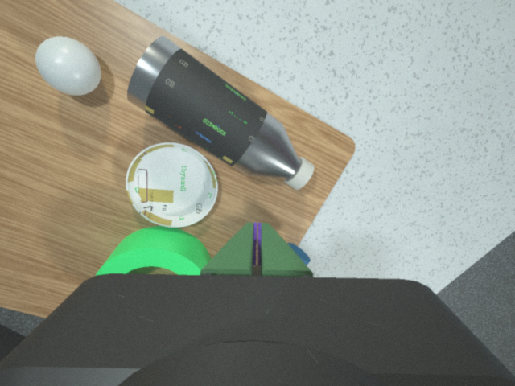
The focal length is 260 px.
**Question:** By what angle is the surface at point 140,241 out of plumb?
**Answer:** Approx. 0 degrees

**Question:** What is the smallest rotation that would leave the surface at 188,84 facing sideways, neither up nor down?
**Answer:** Approx. 71 degrees

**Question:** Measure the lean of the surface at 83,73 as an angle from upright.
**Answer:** Approx. 39 degrees

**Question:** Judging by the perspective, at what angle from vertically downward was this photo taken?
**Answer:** Approx. 20 degrees

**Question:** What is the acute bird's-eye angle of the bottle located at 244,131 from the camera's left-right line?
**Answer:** Approx. 35 degrees

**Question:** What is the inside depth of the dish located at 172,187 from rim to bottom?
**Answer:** Approx. 0.010 m

